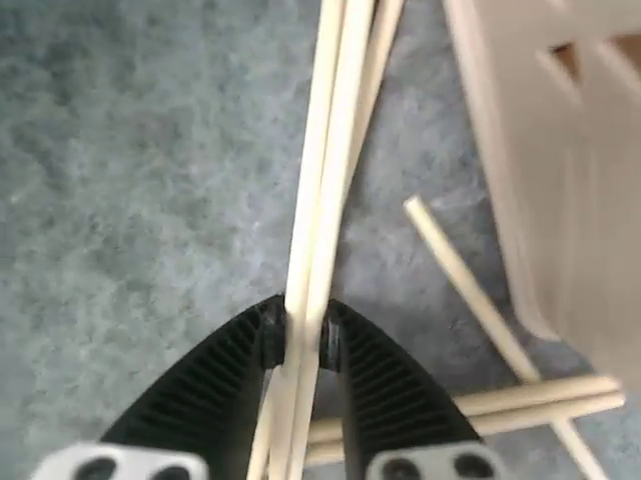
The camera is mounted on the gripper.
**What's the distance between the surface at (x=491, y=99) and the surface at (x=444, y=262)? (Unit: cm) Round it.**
Roughly 5 centimeters.

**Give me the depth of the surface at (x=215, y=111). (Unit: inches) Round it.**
Roughly 4 inches.

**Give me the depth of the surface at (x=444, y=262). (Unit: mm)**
Roughly 130 millimeters.

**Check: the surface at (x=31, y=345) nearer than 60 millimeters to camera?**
No.

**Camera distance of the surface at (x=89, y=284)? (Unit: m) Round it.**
Roughly 0.12 meters.

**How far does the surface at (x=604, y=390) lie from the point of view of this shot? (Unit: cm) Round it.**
Roughly 14 centimeters.

